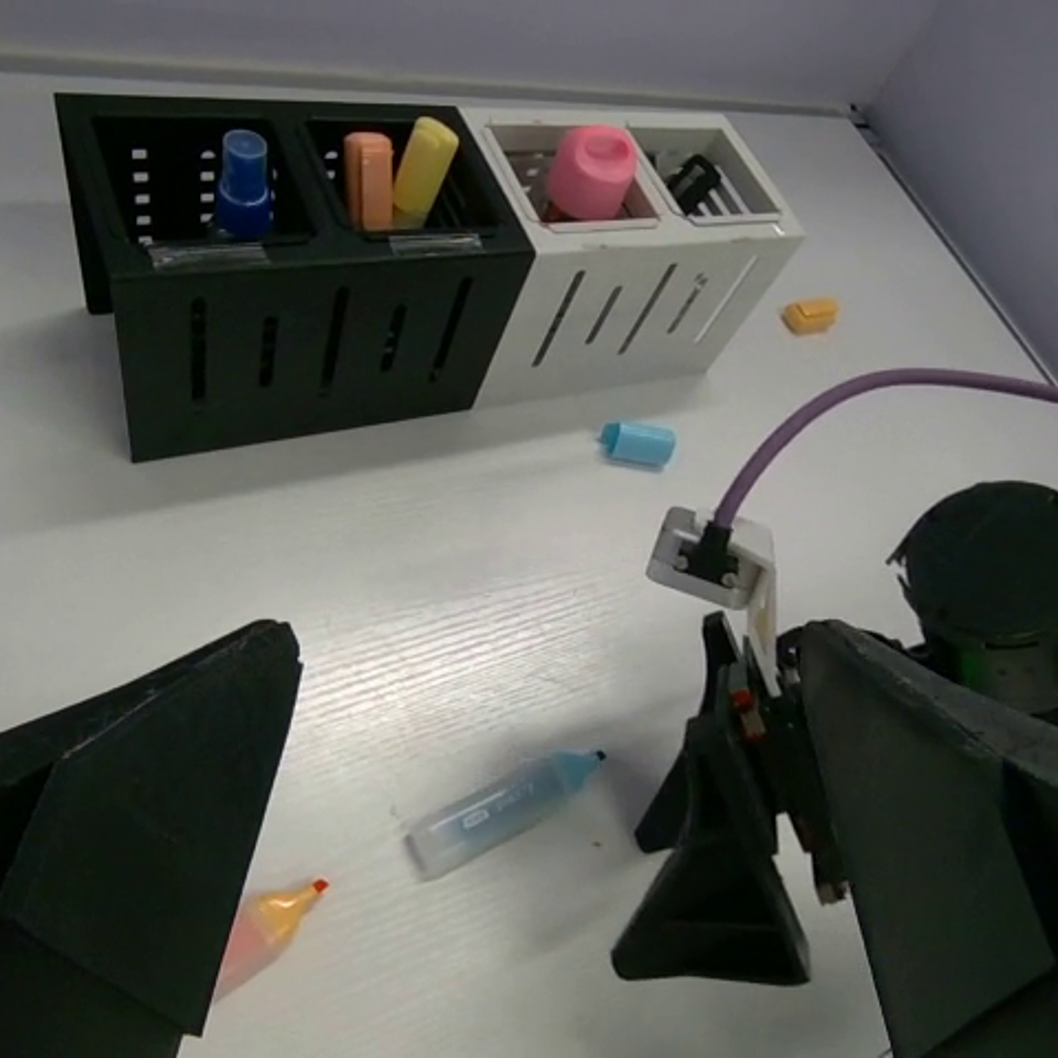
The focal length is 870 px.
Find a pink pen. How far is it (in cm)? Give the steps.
Location: (596, 164)
Opposite edges: (549, 174), (633, 174)
Apparent size = 633 − 549 = 84 px
Physical size ≈ 4.3 cm
Distance from the camera = focal length × physical size / apparent size = 870 × 4.3 / 84 = 44.5 cm
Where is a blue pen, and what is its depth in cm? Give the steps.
Location: (481, 821)
Opposite edges: (412, 857), (605, 756)
Apparent size = √((605 − 412)² + (857 − 756)²) = 218 px
Physical size ≈ 10.4 cm
Distance from the camera = focal length × physical size / apparent size = 870 × 10.4 / 218 = 41.5 cm
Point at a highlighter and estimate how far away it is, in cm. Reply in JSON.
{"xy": [428, 155], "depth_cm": 42.4}
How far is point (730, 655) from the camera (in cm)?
38.1
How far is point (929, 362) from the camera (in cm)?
70.9
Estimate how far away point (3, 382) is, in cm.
42.3
